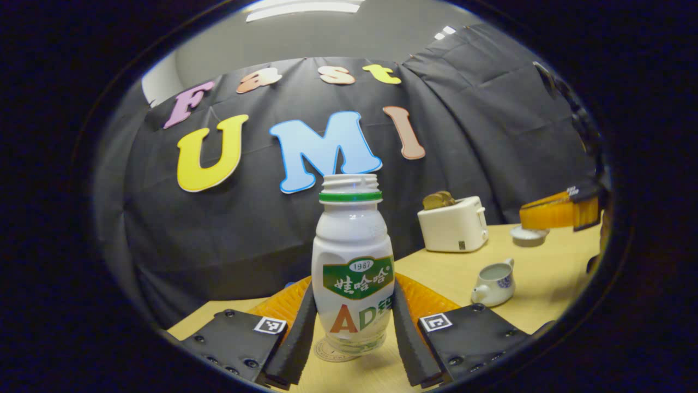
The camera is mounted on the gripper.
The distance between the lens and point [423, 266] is eighteen inches.
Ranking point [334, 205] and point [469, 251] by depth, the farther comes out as point [469, 251].
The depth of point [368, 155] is twenty-five inches.
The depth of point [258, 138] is twenty-two inches.
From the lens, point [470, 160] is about twenty-five inches away.
